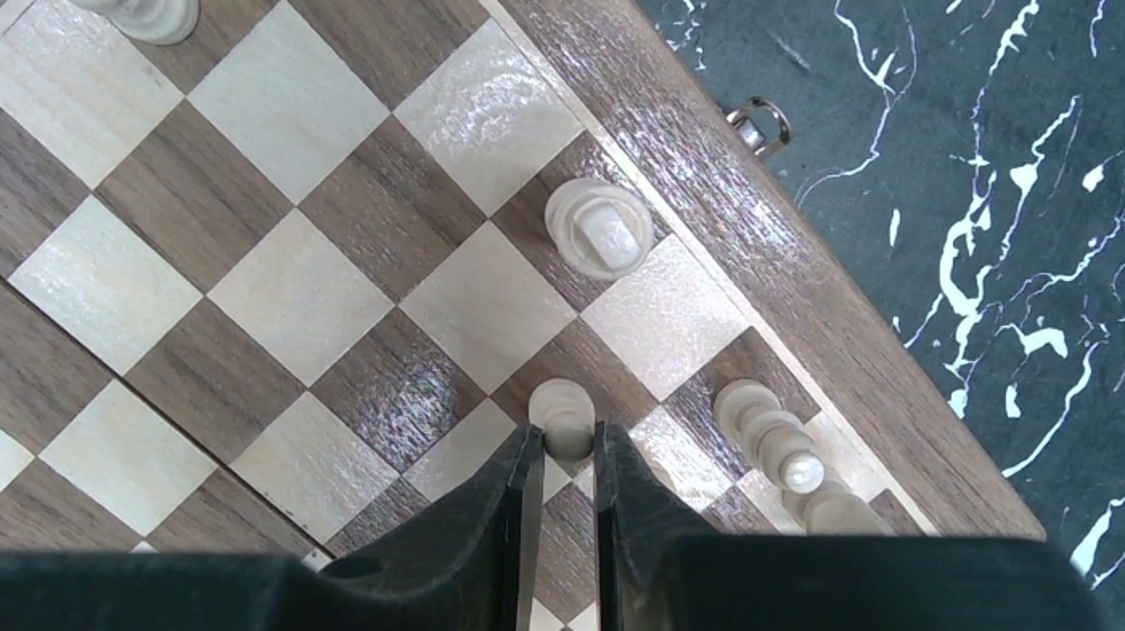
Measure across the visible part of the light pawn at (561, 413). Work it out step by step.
Physical size ~ 2.0 cm
Opposite edges: (543, 383), (587, 456)
Size in pixels = sqrt((587 - 543)**2 + (456 - 383)**2) = 85 px
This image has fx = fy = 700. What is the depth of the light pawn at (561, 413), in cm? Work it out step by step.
Distance = focal length * physical size / size in pixels = 700 * 2.0 / 85 = 16.5 cm
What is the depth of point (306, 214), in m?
0.155
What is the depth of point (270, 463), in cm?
16.9
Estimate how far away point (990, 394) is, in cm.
21.1
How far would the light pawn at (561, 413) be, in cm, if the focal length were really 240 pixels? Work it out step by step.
Distance = focal length * physical size / size in pixels = 240 * 2.0 / 85 = 5.6 cm
